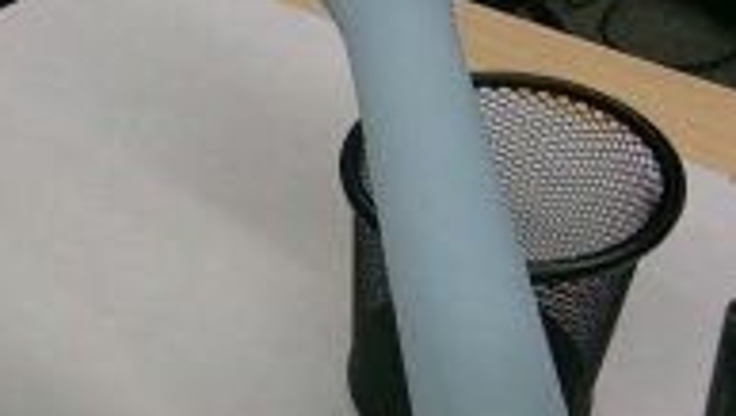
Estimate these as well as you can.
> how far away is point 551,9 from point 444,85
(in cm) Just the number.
170.8
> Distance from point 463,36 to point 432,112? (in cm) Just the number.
37.8
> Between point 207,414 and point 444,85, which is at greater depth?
point 207,414
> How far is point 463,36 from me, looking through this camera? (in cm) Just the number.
51.1
